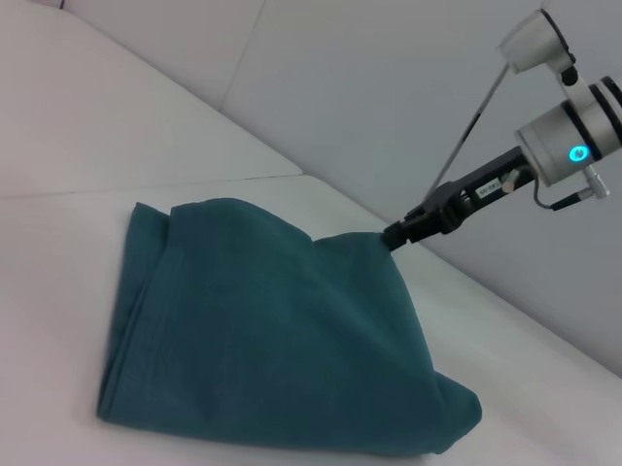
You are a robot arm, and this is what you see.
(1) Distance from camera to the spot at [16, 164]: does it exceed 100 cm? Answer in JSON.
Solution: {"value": false}
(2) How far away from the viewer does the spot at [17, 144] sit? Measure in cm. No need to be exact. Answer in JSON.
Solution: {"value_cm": 56}
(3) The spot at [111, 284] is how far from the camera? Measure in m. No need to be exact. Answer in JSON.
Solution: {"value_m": 0.43}
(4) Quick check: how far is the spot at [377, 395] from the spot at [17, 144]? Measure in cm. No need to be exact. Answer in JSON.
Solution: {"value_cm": 40}
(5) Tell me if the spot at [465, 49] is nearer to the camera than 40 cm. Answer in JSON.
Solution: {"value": false}
